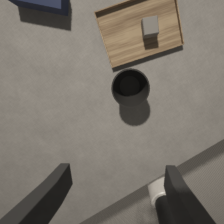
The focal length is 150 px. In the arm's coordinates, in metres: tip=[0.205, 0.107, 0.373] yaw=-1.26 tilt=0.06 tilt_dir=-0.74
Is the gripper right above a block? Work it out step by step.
Block: at (150, 26)
Going straight down, the gripper lands at: (123, 101)
Gap right in the picture ≈ 0.059 m
Gap up in the picture ≈ 0.167 m
Picture right, in the arm's axes = (cos(yaw), sin(yaw)) = (cos(-1.26), sin(-1.26)) = (0.306, -0.952)
Picture up, in the arm's axes = (-sin(yaw), cos(yaw)) = (0.952, 0.306)
Move = gap right * picture right + gap up * picture up = 0.059 * (0.306, -0.952) + 0.167 * (0.952, 0.306) = (0.177, -0.005) m
New position = tip + move = (0.205, 0.107) + (0.177, -0.005) = (0.382, 0.102) m
Length of the move = sqrt(0.177^2 + (-0.005)^2) = 0.177 m
Lined up (within 0.02 m)? 0.177 >= 0.02, so no
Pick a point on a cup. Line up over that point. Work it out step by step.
Cup: at (130, 88)
Going straight down, the gripper lands at: (123, 101)
Gap right in the picture ≈ 0.019 m
Gap up in the picture ≈ 0.035 m
Picture right, in the arm's axes = (cos(yaw), sin(yaw)) = (cos(-1.26), sin(-1.26)) = (0.306, -0.952)
Picture up, in the arm's axes = (-sin(yaw), cos(yaw)) = (0.952, 0.306)
Move = gap right * picture right + gap up * picture up = 0.019 * (0.306, -0.952) + 0.035 * (0.952, 0.306) = (0.039, -0.007) m
New position = tip + move = (0.205, 0.107) + (0.039, -0.007) = (0.244, 0.100) m
Length of the move = sqrt(0.039^2 + (-0.007)^2) = 0.040 m
Lined up to begin with (within 0.02 m)? 0.040 >= 0.02, so no
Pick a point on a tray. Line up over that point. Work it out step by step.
Tray: at (128, 30)
Going straight down, the gripper lands at: (123, 101)
Gap right in the picture ≈ 0.014 m
Gap up in the picture ≈ 0.167 m
Picture right, in the arm's axes = (cos(yaw), sin(yaw)) = (cos(-1.26), sin(-1.26)) = (0.306, -0.952)
Picture up, in the arm's axes = (-sin(yaw), cos(yaw)) = (0.952, 0.306)
Move = gap right * picture right + gap up * picture up = 0.014 * (0.306, -0.952) + 0.167 * (0.952, 0.306) = (0.163, 0.038) m
New position = tip + move = (0.205, 0.107) + (0.163, 0.038) = (0.368, 0.145) m
Length of the move = sqrt(0.163^2 + 0.038^2) = 0.167 m
Lined up to begin with (within 0.02 m)? 0.167 >= 0.02, so no
